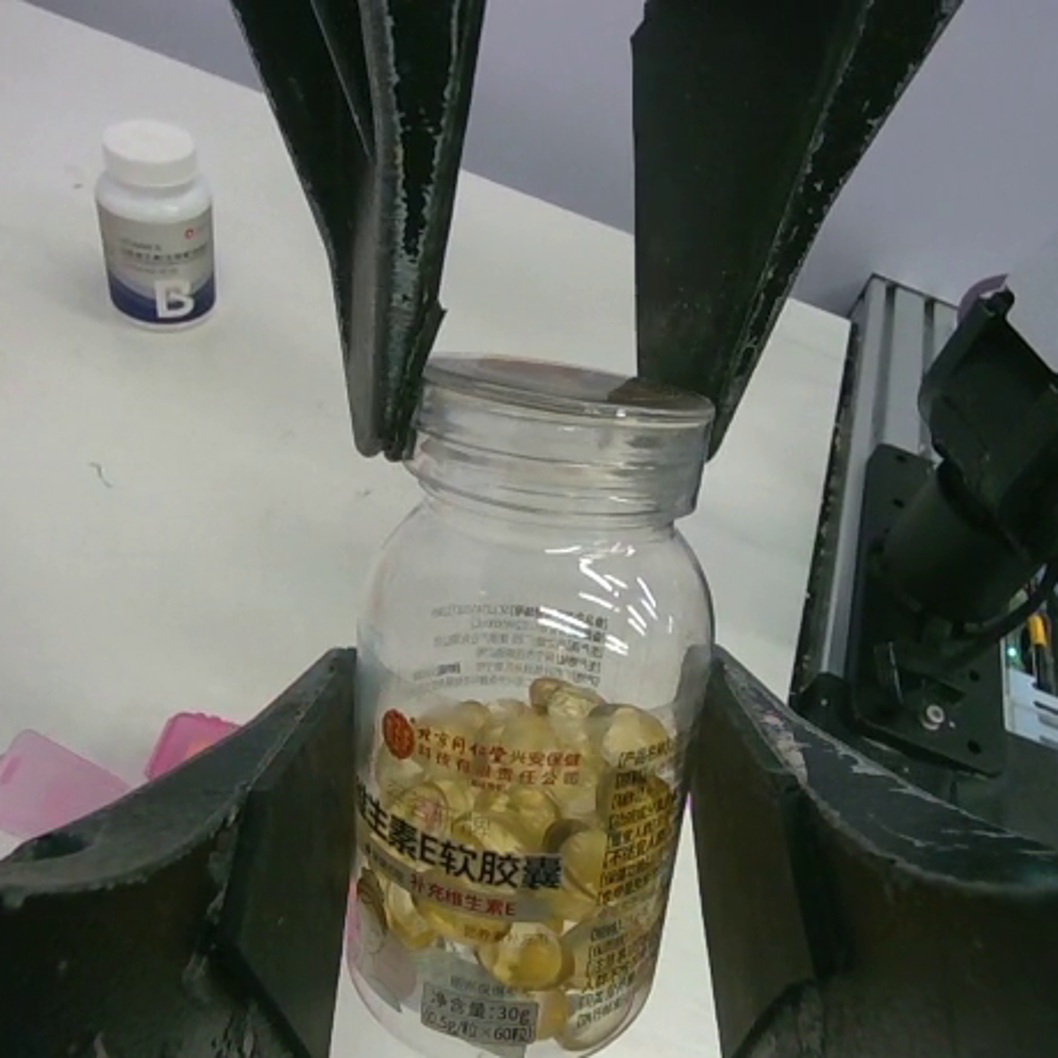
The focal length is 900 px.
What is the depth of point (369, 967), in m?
0.126
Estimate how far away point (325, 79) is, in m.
0.111
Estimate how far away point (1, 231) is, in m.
0.469
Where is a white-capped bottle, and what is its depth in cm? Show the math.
Pixel: (155, 224)
Opposite edges: (141, 118), (171, 323)
Size in pixels = sqrt((171 - 141)^2 + (323 - 118)^2) = 207 px
Physical size ≈ 9.1 cm
Distance = focal length * physical size / size in pixels = 900 * 9.1 / 207 = 39.6 cm
